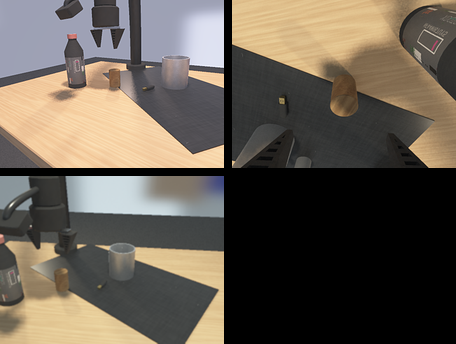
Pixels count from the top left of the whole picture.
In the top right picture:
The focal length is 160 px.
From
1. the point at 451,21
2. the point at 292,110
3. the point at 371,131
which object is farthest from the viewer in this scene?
the point at 371,131

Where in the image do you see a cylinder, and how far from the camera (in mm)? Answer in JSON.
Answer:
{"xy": [344, 95], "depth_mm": 193}

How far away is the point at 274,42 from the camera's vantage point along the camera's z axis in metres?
0.217

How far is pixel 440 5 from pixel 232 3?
9.96 inches

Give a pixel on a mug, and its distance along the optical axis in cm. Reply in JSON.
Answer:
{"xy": [259, 143], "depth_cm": 25.8}

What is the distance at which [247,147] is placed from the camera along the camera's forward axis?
0.257m

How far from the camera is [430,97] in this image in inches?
10.34

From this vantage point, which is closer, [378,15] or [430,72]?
[430,72]

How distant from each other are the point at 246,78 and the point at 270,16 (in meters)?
0.107

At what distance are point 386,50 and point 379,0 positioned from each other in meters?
0.064

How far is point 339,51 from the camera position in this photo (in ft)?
0.731

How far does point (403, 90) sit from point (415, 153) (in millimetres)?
171

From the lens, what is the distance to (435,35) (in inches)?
5.18

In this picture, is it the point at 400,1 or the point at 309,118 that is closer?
the point at 400,1

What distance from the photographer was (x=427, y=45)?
13.8 centimetres

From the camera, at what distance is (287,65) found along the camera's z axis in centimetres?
23.4

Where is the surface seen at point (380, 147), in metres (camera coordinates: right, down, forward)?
(0.075, 0.131, 0.326)

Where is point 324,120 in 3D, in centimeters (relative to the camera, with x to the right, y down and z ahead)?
(-3.6, 6.6, 28.8)

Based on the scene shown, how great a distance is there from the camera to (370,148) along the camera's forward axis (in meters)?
0.328
